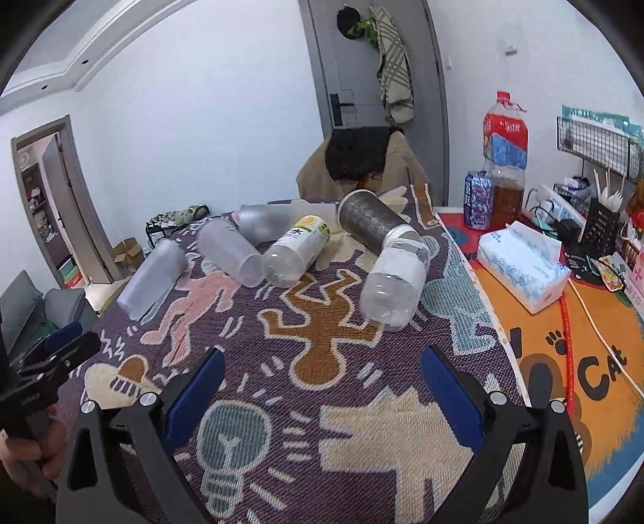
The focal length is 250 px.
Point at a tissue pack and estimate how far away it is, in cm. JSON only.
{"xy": [523, 264], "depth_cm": 24.7}
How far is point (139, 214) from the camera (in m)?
1.963
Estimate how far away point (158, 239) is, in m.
1.882
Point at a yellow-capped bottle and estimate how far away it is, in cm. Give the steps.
Position in the image: (298, 250)
Endpoints: (281, 237), (311, 264)
Size in the image = sqrt((311 - 281)**2 + (264 - 237)**2) = 40 px
Actual size ~ 6.0 cm
Depth = focal length * actual size / size in the image = 250 * 6.0 / 40 = 37.5 cm
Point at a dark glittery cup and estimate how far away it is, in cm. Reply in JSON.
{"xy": [372, 224], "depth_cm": 36.2}
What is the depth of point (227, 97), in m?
1.347
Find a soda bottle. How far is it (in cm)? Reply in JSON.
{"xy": [504, 161], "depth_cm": 34.6}
